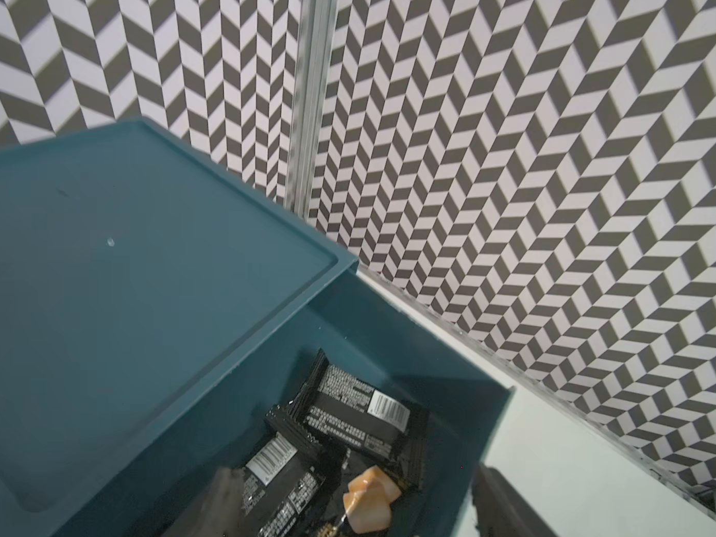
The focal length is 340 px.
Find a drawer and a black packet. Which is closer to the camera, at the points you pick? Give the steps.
Drawer: pixel (75, 308), depth ≈ 15.8 cm
Black packet: pixel (336, 405), depth ≈ 21.6 cm
Comparison: 15.8 < 21.6
Closer: drawer
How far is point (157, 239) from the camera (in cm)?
19.8
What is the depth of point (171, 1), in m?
0.307
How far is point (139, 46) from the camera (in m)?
0.303
